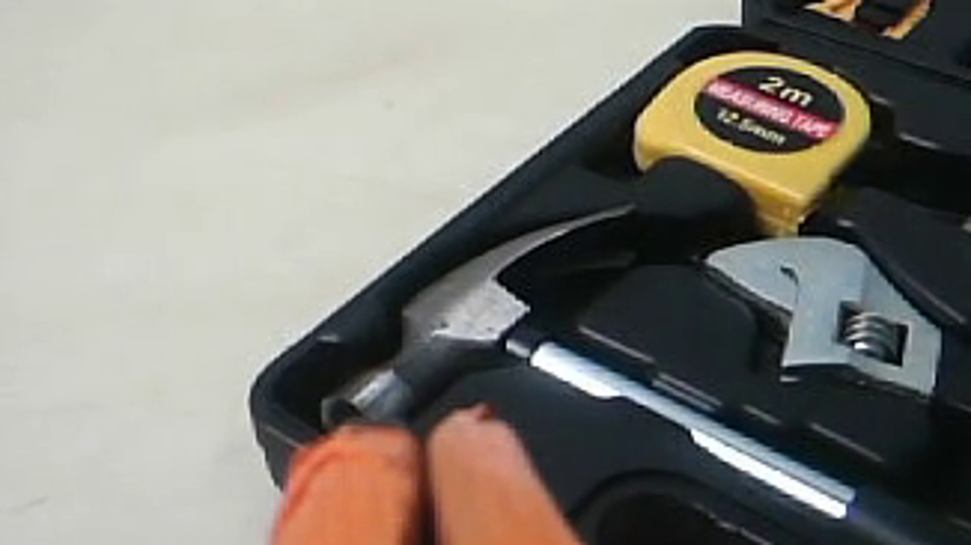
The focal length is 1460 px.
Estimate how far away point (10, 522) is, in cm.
35.1
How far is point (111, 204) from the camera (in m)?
0.46
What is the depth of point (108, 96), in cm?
52.0
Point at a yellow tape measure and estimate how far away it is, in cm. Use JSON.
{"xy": [772, 120], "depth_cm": 41.1}
